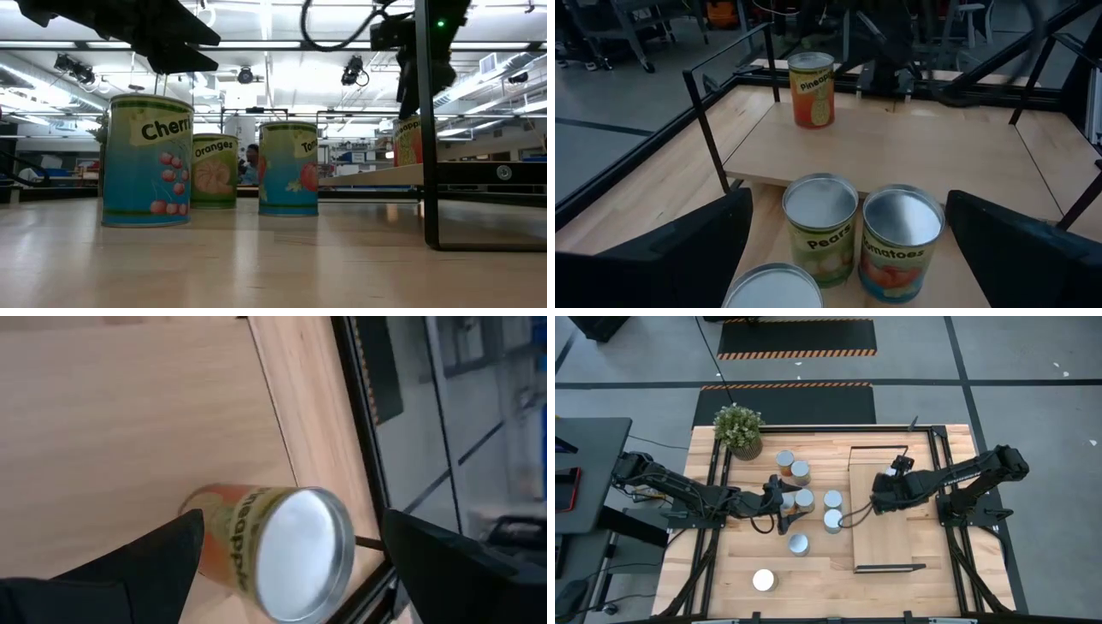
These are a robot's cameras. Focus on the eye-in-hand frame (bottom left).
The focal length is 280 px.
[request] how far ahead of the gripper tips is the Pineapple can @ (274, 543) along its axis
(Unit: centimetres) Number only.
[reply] 0.7
